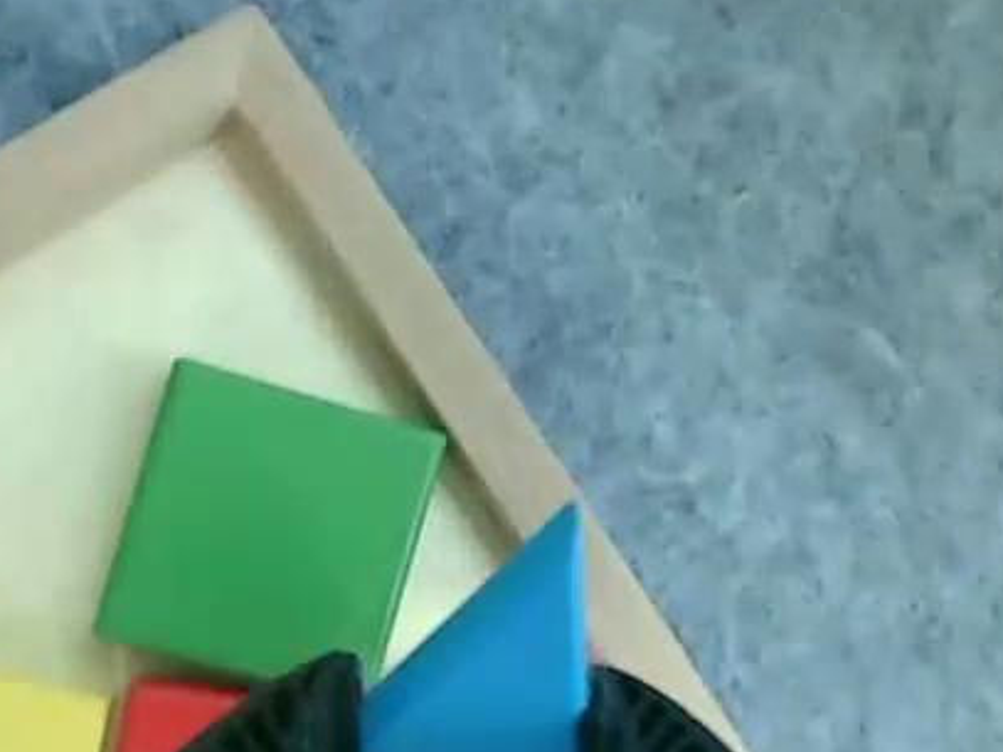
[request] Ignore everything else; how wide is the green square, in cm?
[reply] Looks like 3 cm.
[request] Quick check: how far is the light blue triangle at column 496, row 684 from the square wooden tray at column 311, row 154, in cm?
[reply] They're about 7 cm apart.
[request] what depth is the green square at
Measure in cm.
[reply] About 14 cm from the camera.
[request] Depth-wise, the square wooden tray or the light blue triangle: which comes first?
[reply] The light blue triangle, by the look of it.
